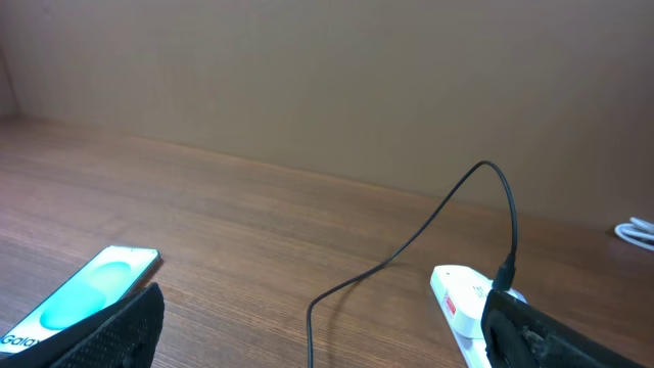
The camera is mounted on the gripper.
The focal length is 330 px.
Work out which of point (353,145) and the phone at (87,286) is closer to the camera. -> phone at (87,286)
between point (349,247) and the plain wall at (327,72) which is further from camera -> plain wall at (327,72)
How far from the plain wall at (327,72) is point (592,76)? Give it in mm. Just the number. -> 400
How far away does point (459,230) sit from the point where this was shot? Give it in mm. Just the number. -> 511
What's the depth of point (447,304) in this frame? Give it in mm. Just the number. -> 321
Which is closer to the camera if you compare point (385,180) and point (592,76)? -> point (592,76)
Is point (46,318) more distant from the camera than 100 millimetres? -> Yes
